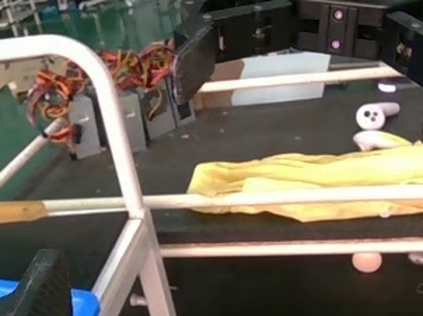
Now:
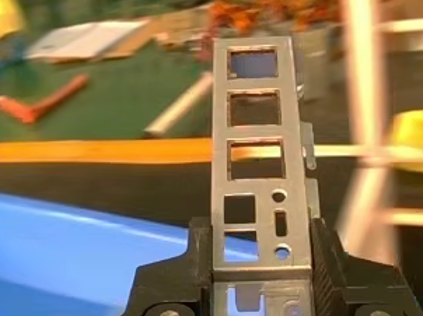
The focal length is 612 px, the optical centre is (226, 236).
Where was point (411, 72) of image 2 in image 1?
[217, 125]
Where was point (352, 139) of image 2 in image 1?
[160, 187]
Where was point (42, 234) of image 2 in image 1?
out of view
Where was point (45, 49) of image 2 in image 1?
out of view
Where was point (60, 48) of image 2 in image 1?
out of view
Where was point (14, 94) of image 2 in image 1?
out of view
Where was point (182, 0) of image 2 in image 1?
hidden
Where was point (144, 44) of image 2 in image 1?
out of view
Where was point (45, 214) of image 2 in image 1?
out of view
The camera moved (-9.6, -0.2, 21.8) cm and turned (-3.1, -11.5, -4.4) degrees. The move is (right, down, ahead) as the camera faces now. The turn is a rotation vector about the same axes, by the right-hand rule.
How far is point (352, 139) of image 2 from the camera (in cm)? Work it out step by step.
Same point in image 1: (160, 187)
Lens distortion: small
Without the rotation = (160, 187) rotated by (3.1, 11.5, 4.4) degrees = (288, 153)
Shift in x = 288 - 352 = -64 px
Pixels from centre = 288 - 226 = 62 px
Depth = (focal length * move right - pixels from centre * move ahead) / shift = (612 * (-9.6) - 62 * 21.8) / (-64) = (-5875.2 - 1351.6) / (-64) = -7226.8 / (-64) = 112.9 cm
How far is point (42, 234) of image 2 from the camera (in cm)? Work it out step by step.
Same point in image 1: out of view, so can't triangulate
Estimated depth ~ 43.2 cm
